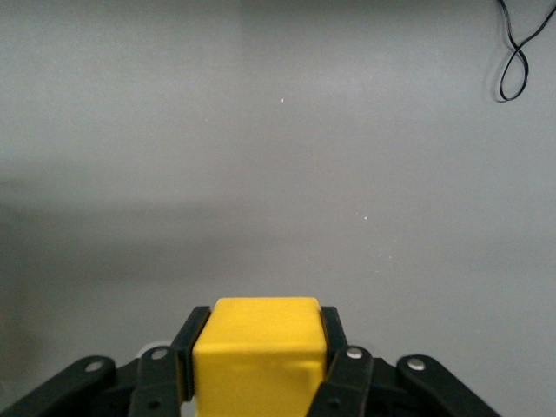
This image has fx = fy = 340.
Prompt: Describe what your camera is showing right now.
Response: My black gripper fingers are on either side of a yellow block at the bottom of the view, over a mostly bare grey surface with a looped black cable in the top right corner.

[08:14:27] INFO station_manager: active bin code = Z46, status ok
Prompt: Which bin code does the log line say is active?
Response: The active bin code is Z46.

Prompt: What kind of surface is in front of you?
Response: A plain, smooth grey surface

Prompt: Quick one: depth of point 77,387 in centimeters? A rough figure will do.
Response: 10 cm

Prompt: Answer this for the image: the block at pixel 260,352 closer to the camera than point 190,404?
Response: yes

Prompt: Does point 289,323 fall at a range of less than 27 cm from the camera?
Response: yes

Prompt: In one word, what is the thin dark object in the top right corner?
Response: Cable

